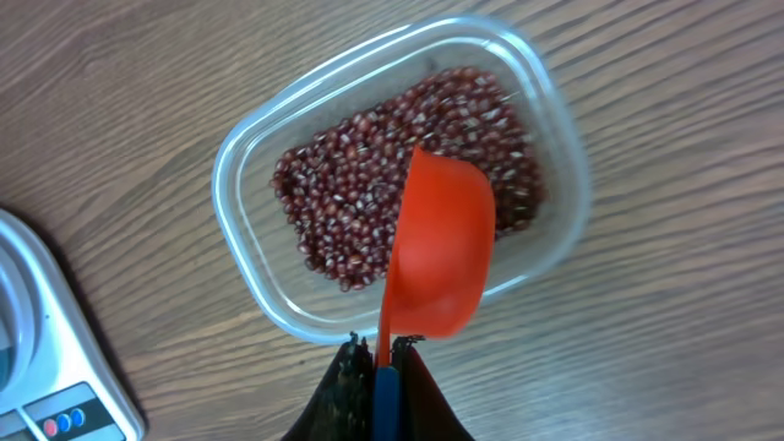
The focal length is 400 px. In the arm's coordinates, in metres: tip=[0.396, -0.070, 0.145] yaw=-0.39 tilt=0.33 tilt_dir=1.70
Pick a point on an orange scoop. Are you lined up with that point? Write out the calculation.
Orange scoop: pixel (442, 250)
Spot straight below the gripper: (431, 240)
Offset right in the picture ≈ 0.011 m
Offset up in the picture ≈ 0.025 m (measured in the arm's xy plane; from this camera angle, the point appears below the landing spot)
Picture right, in the arm's axes = (cos(yaw), sin(yaw)) = (cos(-0.39), sin(-0.39)) = (0.925, -0.380)
Picture up, in the arm's axes = (-sin(yaw), cos(yaw)) = (0.380, 0.925)
Move = offset right * picture right + offset up * picture up = 0.011 * (0.925, -0.380) + 0.025 * (0.380, 0.925) = (0.020, 0.019) m
Target = tip + move = (0.396, -0.070) + (0.020, 0.019) = (0.416, -0.051) m
Length of the move = sqrt(0.020^2 + 0.019^2) = 0.028 m
Lined up (within 0.02 m)? 0.028 >= 0.02, so no
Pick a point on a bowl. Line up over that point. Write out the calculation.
Bowl: pixel (382, 66)
Spot straight below the gripper: (431, 240)
Offset right in the picture ≈ -0.019 m
Offset up in the picture ≈ 0.088 m
Picture right, in the arm's axes = (cos(yaw), sin(yaw)) = (cos(-0.39), sin(-0.39)) = (0.925, -0.380)
Picture up, in the arm's axes = (-sin(yaw), cos(yaw)) = (0.380, 0.925)
Move = offset right * picture right + offset up * picture up = -0.019 * (0.925, -0.380) + 0.088 * (0.380, 0.925) = (0.016, 0.089) m
Target = tip + move = (0.396, -0.070) + (0.016, 0.089) = (0.412, 0.019) m
Length of the move = sqrt(0.016^2 + 0.089^2) = 0.090 m
Lined up before moving (within 0.02 m)? 0.090 >= 0.02, so no
